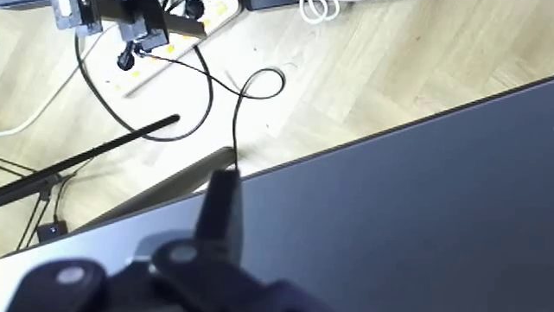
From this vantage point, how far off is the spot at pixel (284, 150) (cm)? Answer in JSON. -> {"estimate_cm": 119.9}
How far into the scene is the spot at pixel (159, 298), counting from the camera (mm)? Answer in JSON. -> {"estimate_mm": 113}
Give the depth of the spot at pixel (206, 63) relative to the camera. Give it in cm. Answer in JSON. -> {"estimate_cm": 119.1}
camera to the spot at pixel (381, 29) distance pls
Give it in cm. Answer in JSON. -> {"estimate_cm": 112.1}
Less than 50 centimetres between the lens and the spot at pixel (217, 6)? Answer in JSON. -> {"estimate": false}
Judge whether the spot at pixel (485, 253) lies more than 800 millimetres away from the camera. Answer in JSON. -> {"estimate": false}
